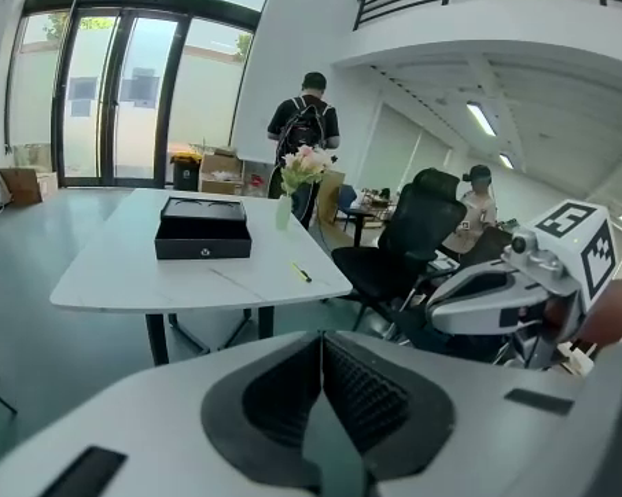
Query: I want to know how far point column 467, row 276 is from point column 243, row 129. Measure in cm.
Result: 318 centimeters.
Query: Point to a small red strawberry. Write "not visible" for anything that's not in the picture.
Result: not visible
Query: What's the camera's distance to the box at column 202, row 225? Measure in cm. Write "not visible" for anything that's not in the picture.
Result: 56 centimeters.
